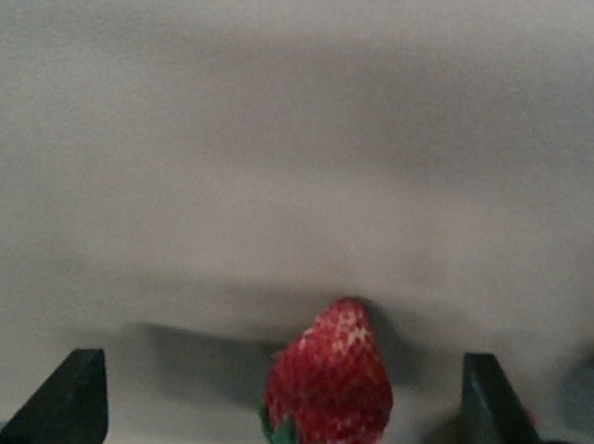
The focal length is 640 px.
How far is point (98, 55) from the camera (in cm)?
14.2
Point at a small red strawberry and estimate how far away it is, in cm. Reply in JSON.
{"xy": [326, 400], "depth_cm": 13.9}
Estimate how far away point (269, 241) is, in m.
0.15
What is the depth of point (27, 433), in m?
0.12
